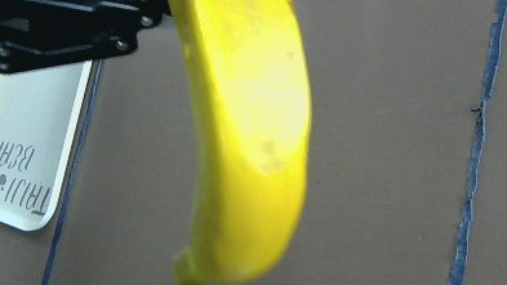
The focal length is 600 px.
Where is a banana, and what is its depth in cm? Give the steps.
Location: (234, 16)
Edge pixels: (195, 122), (309, 117)
Span in the image = √((309 - 195)² + (122 - 117)²) = 114 px
Real span ≈ 3.7 cm
Distance from the camera = focal length · real span / span in the image = 600 · 3.7 / 114 = 19.5 cm
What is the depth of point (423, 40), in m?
0.445
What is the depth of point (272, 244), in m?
0.203
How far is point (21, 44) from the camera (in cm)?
20.1
